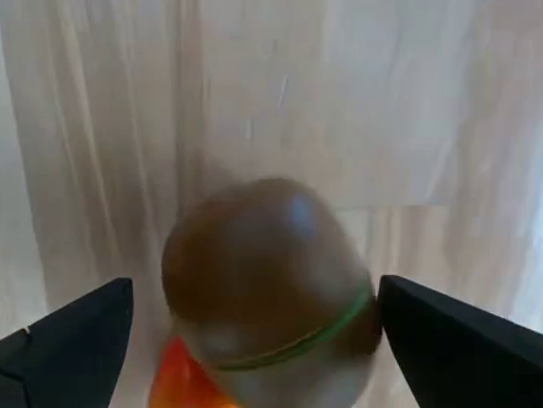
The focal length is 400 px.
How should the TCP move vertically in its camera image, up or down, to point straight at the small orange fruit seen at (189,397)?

down

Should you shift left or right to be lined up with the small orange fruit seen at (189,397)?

left

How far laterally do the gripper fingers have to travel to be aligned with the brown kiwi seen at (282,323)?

0.1 inches right

